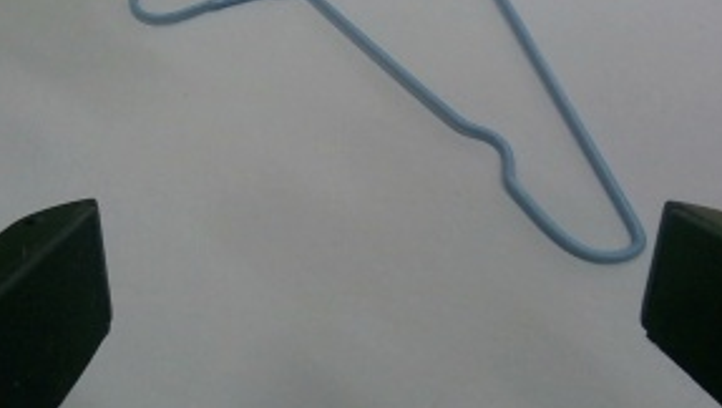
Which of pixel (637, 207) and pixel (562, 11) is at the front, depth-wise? Pixel (637, 207)
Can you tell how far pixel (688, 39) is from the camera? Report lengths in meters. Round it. 0.28 m
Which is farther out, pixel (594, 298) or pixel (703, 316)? Pixel (594, 298)
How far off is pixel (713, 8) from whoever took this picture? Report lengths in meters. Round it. 0.29 m
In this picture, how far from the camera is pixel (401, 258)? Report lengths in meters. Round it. 0.23 m
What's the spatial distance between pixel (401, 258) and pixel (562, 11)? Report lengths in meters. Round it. 0.16 m
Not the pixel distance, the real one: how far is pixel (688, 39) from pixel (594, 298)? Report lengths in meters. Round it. 0.15 m
